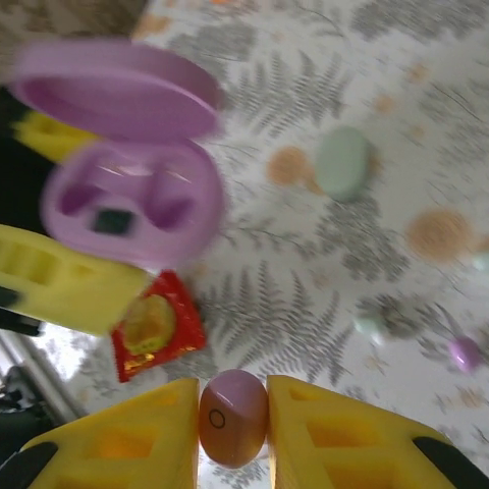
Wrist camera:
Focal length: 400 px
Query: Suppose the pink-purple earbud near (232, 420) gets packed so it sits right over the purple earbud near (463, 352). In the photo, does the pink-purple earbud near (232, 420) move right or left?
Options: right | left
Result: right
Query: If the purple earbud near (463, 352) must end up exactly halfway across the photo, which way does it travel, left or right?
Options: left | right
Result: left
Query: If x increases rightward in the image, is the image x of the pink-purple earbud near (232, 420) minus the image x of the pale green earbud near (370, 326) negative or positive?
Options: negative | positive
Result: negative
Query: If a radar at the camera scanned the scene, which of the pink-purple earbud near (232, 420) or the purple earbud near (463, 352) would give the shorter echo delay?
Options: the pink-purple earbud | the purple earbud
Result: the pink-purple earbud
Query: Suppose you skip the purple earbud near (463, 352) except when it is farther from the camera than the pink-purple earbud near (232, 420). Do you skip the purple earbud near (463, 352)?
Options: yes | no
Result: no
